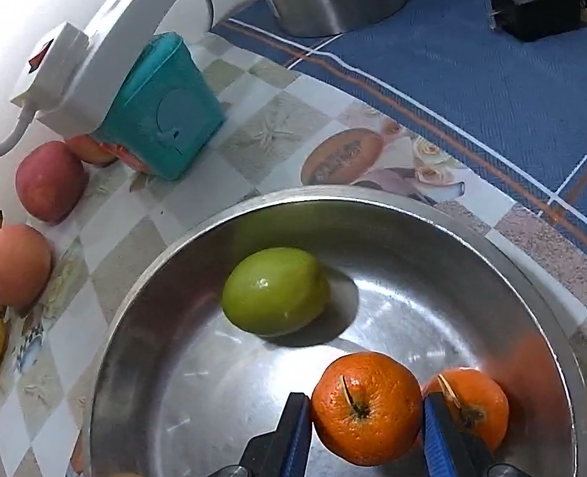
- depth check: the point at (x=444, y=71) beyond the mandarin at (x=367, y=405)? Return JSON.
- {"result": true}
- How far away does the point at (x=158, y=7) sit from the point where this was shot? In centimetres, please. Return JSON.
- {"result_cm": 21.0}
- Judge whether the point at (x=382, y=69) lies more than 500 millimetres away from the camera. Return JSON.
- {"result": false}
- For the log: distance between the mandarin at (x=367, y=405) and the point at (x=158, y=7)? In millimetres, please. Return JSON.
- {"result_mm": 256}
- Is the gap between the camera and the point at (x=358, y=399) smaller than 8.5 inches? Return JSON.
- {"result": true}
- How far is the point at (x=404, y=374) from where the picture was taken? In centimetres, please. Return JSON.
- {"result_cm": 10.7}
